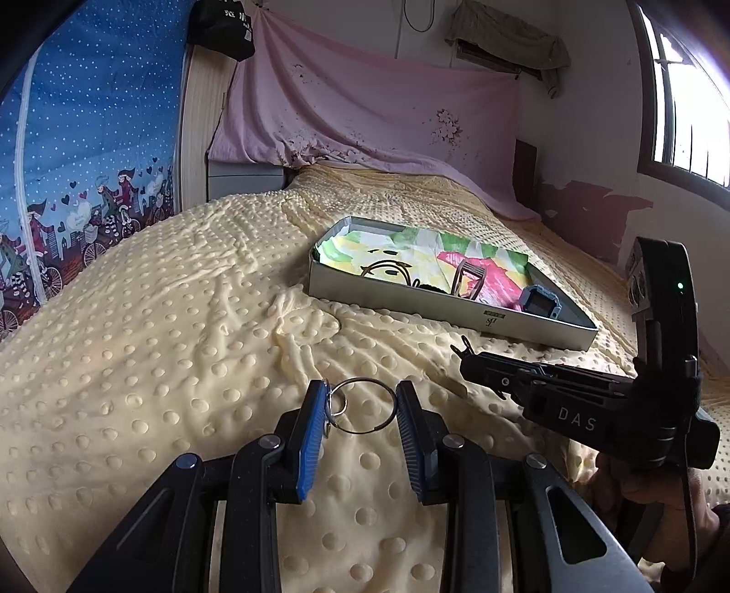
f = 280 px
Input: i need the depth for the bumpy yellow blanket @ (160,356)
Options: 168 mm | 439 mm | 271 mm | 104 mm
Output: 168 mm
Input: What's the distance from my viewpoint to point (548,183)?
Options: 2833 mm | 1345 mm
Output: 1345 mm
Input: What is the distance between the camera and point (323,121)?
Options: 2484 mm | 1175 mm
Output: 1175 mm
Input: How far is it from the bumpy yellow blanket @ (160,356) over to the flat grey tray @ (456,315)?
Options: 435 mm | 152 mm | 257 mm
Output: 257 mm
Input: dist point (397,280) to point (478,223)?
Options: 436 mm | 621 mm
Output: 621 mm
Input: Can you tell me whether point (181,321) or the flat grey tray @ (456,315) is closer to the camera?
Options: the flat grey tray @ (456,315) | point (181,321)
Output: point (181,321)
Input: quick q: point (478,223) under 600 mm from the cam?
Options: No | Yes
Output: No
